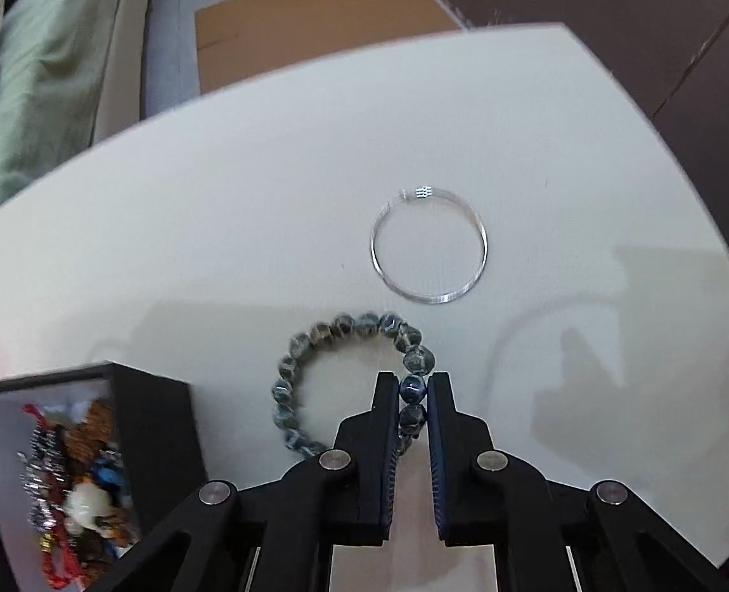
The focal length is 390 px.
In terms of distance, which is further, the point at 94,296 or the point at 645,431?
the point at 94,296

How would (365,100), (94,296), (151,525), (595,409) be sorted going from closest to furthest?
(151,525) → (595,409) → (94,296) → (365,100)

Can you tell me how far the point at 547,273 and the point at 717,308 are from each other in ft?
0.370

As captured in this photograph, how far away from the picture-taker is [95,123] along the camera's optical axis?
1.371ft

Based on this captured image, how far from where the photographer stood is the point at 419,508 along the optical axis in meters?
0.136

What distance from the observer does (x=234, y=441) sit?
0.476 ft

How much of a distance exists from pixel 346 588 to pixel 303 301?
4.80 inches

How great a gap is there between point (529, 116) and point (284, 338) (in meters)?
0.173

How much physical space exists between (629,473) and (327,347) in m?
0.146

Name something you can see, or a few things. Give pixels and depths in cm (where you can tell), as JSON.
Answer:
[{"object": "thin silver hoop bangle", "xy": [430, 244]}, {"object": "dark blue-grey beaded bracelet", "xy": [338, 331]}, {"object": "white table", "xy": [217, 198], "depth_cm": 17.7}, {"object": "green bed", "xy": [52, 33]}, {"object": "black jewelry box", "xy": [147, 414], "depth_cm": 10.9}]

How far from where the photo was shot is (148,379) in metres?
0.117

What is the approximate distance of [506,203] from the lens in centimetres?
17.2

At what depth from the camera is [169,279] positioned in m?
0.165

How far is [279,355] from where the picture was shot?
155 millimetres

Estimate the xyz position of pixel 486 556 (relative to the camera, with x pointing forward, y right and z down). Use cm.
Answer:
(12.7, 4.6, 10.7)

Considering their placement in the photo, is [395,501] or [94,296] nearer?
[395,501]

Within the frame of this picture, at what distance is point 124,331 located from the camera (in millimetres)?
159

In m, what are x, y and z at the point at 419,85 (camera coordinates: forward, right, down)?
(0.196, 0.029, -0.119)
